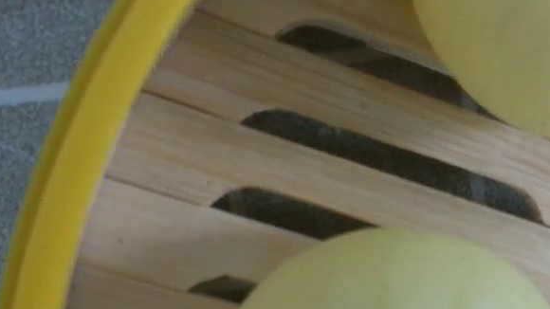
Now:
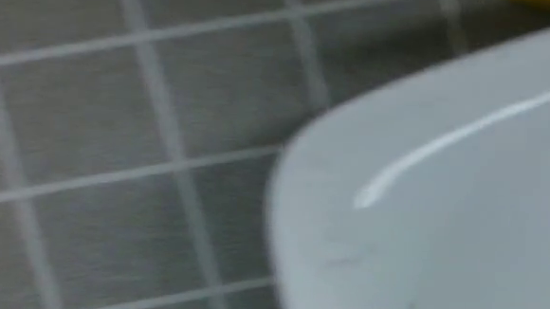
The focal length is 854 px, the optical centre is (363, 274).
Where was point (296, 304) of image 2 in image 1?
out of view
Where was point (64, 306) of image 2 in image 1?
out of view
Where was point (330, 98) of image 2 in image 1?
out of view
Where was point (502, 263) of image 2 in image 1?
out of view
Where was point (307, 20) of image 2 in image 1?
out of view
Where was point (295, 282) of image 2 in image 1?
out of view
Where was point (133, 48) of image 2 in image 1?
out of view
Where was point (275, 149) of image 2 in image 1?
out of view
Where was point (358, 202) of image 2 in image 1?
out of view
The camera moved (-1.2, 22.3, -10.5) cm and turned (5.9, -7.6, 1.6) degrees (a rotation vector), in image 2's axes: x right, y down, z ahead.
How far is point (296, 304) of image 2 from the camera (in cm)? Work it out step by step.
Match in image 1: out of view, so can't triangulate
Depth ≈ 24.2 cm
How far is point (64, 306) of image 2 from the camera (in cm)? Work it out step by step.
Match in image 1: out of view, so can't triangulate
Depth ≈ 26.0 cm
